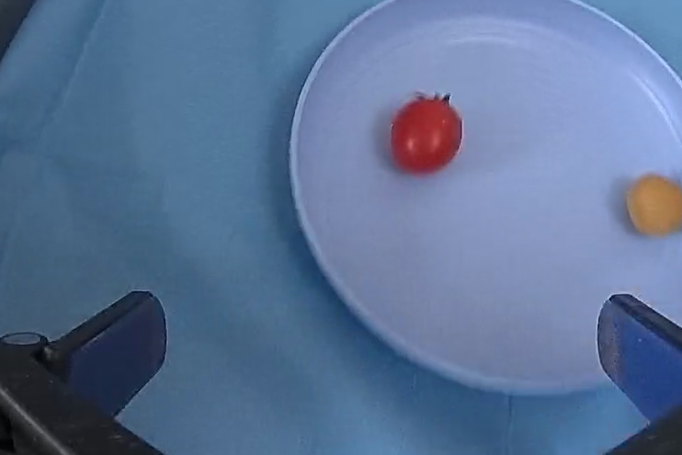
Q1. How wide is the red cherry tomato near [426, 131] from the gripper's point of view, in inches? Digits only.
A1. 1.2

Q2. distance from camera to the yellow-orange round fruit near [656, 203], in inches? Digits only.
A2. 11.1

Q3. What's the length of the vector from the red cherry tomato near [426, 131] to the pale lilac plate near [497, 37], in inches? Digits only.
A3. 3.0

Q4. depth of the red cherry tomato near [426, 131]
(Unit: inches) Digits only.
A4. 11.1

